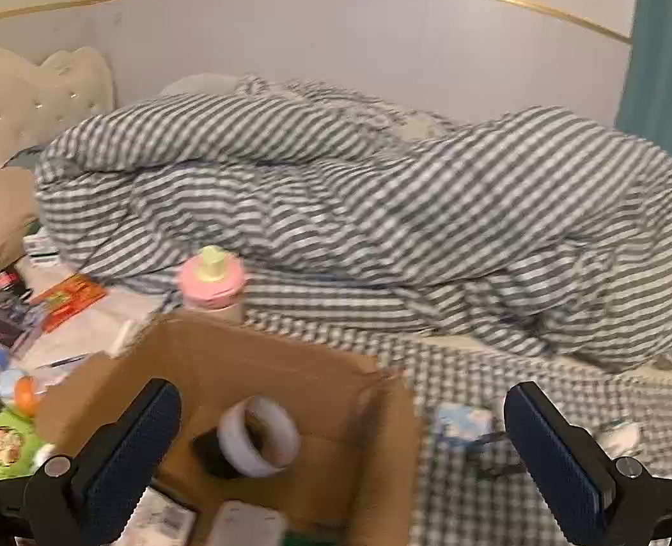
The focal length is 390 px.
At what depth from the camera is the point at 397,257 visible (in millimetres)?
509

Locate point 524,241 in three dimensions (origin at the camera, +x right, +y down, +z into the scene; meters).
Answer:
(0.242, -0.040, 0.465)

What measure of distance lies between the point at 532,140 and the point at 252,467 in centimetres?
49.0

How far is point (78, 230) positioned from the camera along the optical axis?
51.7cm

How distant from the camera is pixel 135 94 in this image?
4.540 ft

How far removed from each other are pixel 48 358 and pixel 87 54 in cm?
136.0

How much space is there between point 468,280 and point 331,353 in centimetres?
29.2

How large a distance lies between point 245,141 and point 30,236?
0.489 metres

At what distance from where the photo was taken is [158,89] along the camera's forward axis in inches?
53.51

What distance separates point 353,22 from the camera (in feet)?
3.607

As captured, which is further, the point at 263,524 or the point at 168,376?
the point at 168,376

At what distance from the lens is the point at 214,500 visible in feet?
1.120

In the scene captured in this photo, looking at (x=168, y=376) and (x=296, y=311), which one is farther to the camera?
(x=296, y=311)

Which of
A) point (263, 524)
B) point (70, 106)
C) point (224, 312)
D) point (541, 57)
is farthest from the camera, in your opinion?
point (70, 106)

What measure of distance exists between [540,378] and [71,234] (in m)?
0.742

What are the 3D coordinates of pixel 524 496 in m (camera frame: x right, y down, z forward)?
(0.213, 0.255, 0.359)

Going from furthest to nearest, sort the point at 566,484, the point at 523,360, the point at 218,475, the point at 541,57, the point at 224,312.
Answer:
the point at 541,57 → the point at 523,360 → the point at 224,312 → the point at 218,475 → the point at 566,484

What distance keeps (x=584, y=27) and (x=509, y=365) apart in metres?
1.154

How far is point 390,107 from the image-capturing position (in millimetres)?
813

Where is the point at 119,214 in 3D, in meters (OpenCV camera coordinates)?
(-0.347, -0.093, 0.561)

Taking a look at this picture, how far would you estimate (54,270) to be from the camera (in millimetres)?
630

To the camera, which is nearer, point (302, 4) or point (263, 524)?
point (263, 524)

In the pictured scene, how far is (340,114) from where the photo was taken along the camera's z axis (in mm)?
696
